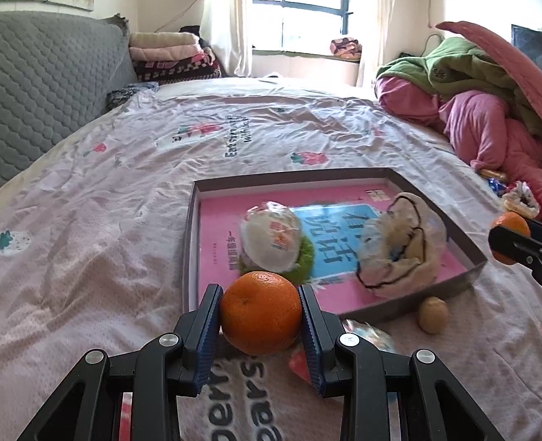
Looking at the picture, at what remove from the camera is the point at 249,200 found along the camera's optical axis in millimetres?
337

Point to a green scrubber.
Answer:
(306,260)

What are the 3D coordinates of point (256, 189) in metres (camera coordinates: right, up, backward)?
(-0.020, 0.042, -0.350)

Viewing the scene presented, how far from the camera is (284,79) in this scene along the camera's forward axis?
1.48 metres

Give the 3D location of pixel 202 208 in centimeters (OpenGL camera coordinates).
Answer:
(-8.7, 1.6, -32.1)

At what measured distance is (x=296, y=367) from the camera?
0.15 meters

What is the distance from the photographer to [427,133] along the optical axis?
714 mm

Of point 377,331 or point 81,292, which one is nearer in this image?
point 377,331

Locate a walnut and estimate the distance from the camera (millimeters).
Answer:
(432, 315), 170 millimeters

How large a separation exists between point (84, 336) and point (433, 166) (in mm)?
647

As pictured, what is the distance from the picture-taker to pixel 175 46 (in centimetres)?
138.8

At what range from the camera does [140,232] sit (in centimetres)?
26.6

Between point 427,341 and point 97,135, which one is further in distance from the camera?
point 97,135

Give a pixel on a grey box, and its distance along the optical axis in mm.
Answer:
(190,239), 246 mm

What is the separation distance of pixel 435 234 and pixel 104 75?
1.43 m

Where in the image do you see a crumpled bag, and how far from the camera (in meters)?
(400,247), 0.217 meters

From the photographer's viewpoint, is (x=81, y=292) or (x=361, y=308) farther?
(x=81, y=292)

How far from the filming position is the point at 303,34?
276.9cm

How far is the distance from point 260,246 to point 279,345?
0.331 feet

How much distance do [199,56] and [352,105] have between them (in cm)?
129.2

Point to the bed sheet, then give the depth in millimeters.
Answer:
(100, 231), 260 millimeters

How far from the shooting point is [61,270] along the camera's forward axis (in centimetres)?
21.0
